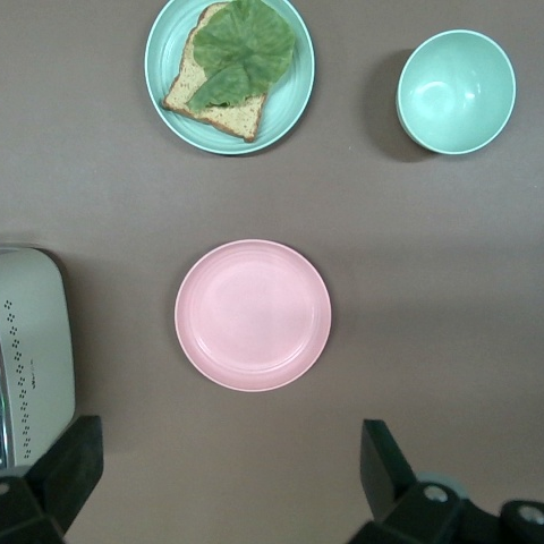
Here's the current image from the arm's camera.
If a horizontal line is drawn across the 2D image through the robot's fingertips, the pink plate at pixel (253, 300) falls above it.
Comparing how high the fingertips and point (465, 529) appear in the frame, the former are higher.
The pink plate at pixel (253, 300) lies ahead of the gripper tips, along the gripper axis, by 40.7 cm.
